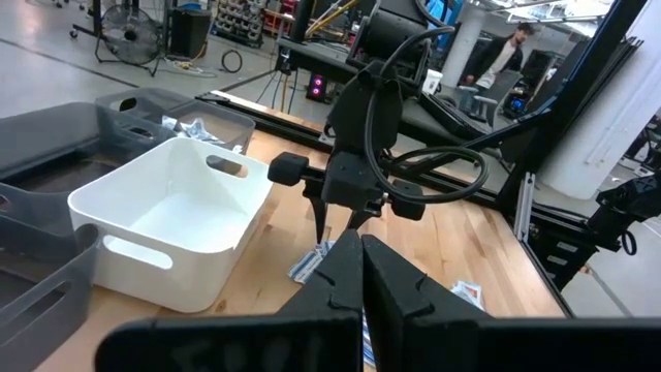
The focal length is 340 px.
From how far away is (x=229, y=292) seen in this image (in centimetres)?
36.7

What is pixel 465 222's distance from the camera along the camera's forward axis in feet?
2.358

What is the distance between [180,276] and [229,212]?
0.188m

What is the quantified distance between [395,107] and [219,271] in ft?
0.740

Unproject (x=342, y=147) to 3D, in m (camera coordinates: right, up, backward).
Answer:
(0.009, 0.042, -0.335)

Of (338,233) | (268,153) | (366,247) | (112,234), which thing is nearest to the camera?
(366,247)

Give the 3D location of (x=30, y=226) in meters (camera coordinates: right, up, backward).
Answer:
(-0.258, -0.032, -0.282)

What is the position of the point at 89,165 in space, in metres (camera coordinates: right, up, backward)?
(-0.352, 0.034, -0.477)

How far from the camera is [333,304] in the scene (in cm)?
6.3

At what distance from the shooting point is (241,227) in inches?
18.06

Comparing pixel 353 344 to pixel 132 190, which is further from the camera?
pixel 132 190

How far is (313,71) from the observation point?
48.21 inches

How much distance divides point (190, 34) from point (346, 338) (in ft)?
14.255

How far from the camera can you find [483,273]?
562 mm

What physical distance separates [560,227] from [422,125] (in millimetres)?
502

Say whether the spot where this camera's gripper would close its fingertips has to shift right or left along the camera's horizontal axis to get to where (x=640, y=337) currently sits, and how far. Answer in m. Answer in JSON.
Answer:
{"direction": "right", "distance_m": 0.023}

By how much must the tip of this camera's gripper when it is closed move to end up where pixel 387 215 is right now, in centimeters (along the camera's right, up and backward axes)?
(9.3, -3.0, -53.1)

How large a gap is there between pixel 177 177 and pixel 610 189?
953 mm

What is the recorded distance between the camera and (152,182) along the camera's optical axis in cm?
41.4

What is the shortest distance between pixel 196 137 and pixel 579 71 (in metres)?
0.719

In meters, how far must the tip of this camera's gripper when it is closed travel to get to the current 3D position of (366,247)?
0.016

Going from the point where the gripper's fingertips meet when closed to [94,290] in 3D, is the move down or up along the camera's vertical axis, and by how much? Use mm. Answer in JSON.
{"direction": "down", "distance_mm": 77}

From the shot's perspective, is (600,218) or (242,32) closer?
(600,218)

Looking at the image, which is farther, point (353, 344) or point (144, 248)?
point (144, 248)

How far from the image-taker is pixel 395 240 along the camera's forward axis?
0.569 meters

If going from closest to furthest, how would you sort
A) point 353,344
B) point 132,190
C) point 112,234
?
point 353,344 → point 112,234 → point 132,190

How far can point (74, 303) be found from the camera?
0.260 metres
